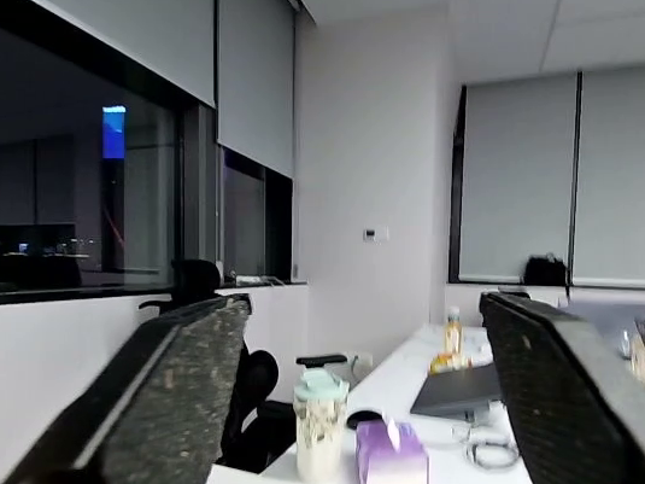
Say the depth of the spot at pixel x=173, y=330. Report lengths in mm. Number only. 68
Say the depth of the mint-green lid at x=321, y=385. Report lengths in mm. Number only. 543
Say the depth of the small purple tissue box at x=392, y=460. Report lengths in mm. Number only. 491
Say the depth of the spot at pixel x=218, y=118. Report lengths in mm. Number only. 1930
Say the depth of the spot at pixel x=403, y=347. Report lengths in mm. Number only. 1416
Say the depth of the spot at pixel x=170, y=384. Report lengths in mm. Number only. 64
